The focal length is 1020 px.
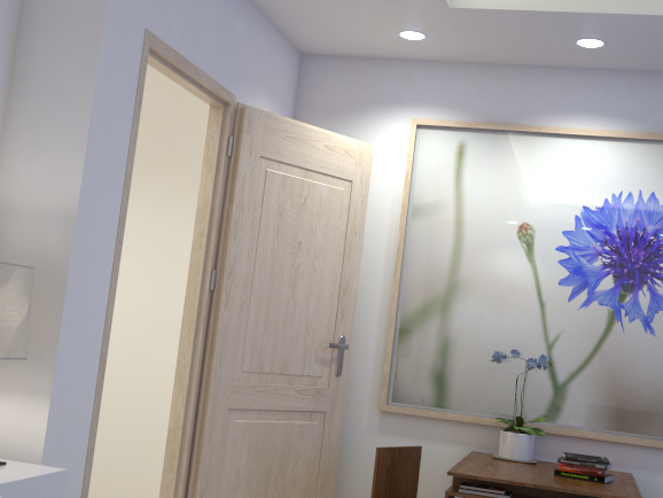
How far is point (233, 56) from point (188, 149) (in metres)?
1.13

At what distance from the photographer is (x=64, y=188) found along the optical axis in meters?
3.20

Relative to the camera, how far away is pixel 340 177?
4828 millimetres

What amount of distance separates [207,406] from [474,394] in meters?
1.35

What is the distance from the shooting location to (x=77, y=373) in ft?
10.8

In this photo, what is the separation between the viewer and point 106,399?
17.6 ft

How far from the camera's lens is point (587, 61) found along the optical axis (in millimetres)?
4810

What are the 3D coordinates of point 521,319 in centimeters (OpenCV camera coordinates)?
(91, 34, 487)

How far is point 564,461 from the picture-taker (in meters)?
4.24

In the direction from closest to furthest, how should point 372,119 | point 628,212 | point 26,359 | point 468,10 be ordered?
point 26,359 → point 468,10 → point 628,212 → point 372,119

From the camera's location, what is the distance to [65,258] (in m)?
3.17

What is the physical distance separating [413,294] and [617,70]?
1.47m

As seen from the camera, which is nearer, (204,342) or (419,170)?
(204,342)

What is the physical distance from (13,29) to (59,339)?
3.31ft

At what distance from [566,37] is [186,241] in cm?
219

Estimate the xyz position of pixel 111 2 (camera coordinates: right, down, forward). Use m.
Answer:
(-0.71, -0.79, 3.26)

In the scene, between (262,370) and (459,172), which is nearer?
(262,370)

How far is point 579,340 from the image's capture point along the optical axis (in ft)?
15.7

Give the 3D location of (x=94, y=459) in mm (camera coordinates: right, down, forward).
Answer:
(-1232, 1094, 5329)

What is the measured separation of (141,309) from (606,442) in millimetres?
2431

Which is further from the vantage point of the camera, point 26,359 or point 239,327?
point 239,327

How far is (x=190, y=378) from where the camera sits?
169 inches

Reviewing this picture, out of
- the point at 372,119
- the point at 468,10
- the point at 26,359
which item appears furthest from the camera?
the point at 372,119
